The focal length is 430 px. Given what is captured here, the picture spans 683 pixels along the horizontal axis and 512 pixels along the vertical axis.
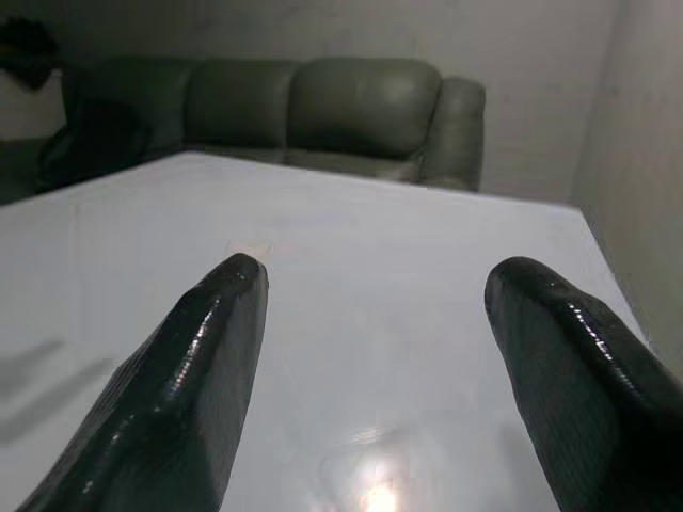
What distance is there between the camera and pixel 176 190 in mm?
780

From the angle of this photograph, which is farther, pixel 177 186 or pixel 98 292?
pixel 177 186

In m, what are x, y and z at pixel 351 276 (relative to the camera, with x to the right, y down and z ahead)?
(0.010, 0.025, 0.437)

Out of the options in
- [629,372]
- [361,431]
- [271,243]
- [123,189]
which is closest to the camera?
[629,372]

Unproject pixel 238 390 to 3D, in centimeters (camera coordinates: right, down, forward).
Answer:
(-1.9, 2.5, 7.8)

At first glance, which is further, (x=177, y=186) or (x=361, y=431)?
(x=177, y=186)

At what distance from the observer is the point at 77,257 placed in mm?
448

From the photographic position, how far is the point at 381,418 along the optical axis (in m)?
0.259

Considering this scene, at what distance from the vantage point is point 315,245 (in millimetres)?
503

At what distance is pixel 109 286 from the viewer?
1.294 feet

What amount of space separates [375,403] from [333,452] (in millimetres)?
46

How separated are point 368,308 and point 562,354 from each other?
1.034 feet

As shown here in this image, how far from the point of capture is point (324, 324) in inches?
14.07

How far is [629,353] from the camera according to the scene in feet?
0.206

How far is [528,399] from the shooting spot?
8.2 cm

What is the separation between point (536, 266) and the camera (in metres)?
0.093

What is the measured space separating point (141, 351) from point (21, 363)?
0.303 meters

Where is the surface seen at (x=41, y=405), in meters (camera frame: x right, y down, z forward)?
(-0.180, 0.092, 0.259)

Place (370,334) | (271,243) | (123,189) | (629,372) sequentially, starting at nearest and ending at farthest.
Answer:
(629,372), (370,334), (271,243), (123,189)

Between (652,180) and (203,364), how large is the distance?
94.7cm

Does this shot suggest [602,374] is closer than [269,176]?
Yes

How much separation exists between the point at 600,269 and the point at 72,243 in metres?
0.584
